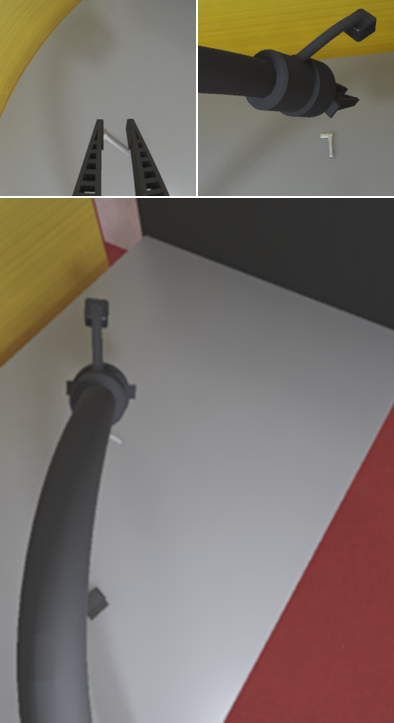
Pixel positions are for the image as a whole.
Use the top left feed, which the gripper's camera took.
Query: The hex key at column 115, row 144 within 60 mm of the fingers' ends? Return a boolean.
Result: False
